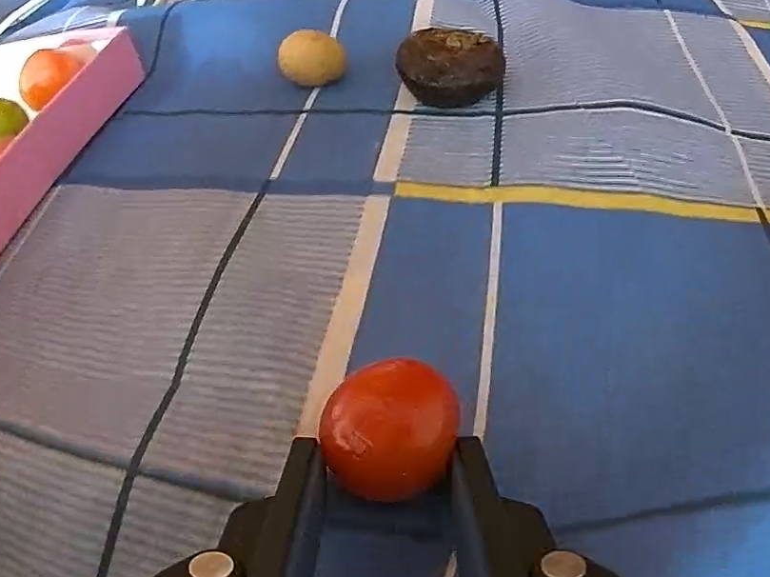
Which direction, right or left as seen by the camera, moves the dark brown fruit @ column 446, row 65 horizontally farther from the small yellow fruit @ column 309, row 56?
Right
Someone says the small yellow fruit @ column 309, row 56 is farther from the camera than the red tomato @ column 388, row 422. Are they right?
Yes
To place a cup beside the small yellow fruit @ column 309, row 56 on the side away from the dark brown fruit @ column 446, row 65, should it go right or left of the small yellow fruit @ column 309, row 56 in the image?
Left
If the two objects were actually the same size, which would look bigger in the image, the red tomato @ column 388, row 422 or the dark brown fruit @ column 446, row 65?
The red tomato
